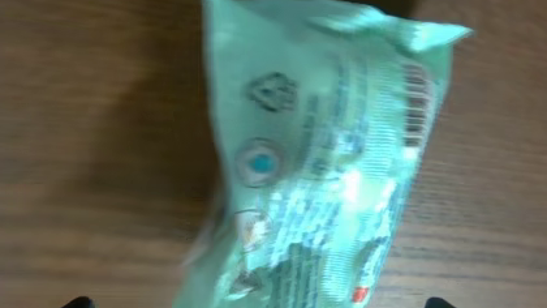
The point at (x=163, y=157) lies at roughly 0.14 meters from the camera.
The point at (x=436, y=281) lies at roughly 0.20 meters from the camera.
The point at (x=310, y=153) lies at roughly 0.11 meters from the camera.
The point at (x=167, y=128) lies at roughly 0.14 meters from the camera.
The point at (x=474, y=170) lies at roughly 0.18 meters from the camera.
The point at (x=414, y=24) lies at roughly 0.12 meters from the camera.
